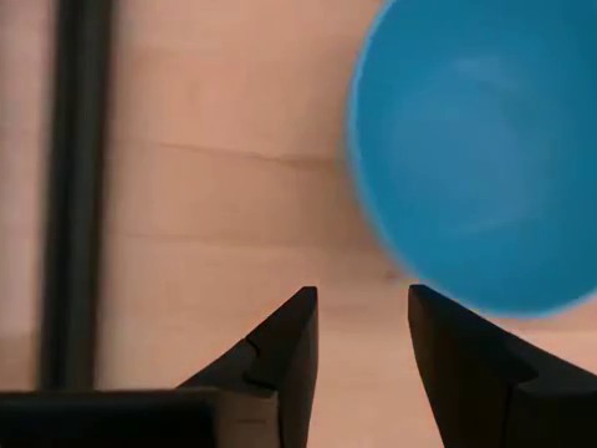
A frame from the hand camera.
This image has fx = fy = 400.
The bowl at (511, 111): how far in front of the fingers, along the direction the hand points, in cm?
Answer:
14.2 centimetres
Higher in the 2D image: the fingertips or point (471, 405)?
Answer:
The fingertips
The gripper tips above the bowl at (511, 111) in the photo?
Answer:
No
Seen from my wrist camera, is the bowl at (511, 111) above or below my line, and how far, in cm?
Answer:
Up by 4.0 centimetres
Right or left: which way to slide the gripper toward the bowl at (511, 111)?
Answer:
Right
